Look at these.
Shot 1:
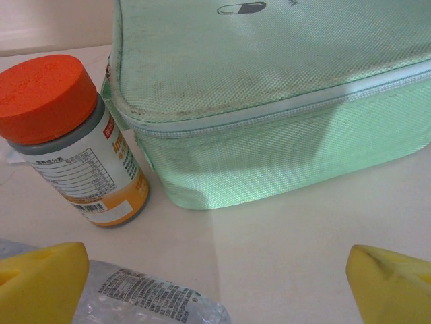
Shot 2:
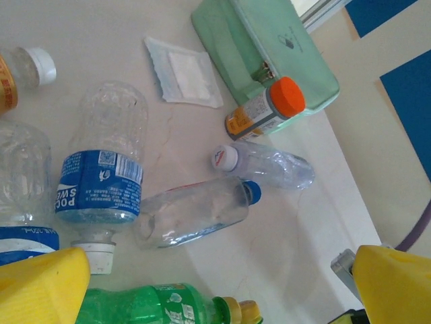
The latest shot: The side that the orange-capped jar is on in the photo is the right.
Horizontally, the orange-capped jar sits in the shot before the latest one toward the left.
